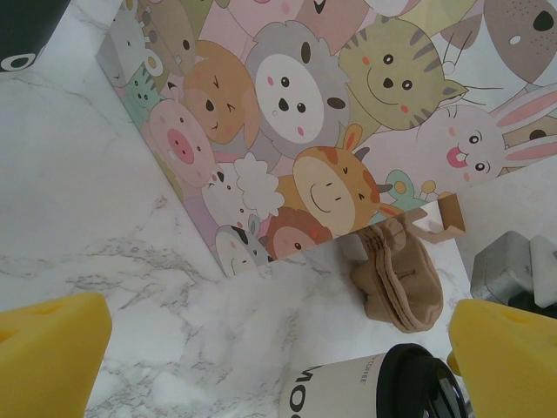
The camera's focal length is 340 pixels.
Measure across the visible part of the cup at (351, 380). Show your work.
Real size ≈ 12.9 cm
Opposite edges: (288, 380), (456, 380)
Size in the image = 456 − 288 = 168 px
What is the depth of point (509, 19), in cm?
13.0
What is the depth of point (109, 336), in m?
0.10
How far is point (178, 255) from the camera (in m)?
0.26
